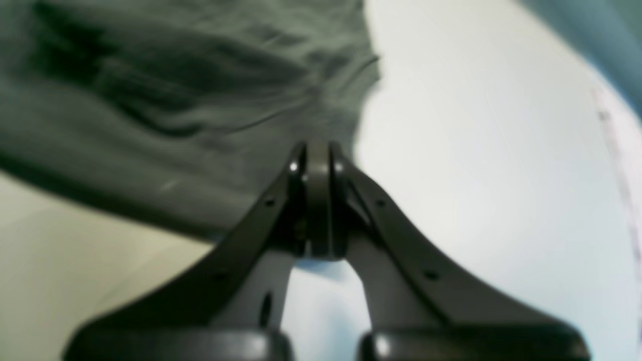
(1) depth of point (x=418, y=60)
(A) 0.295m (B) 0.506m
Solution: A
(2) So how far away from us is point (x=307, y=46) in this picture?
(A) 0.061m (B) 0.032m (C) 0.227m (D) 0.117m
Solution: C
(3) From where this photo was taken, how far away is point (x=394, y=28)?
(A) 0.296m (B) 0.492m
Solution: A
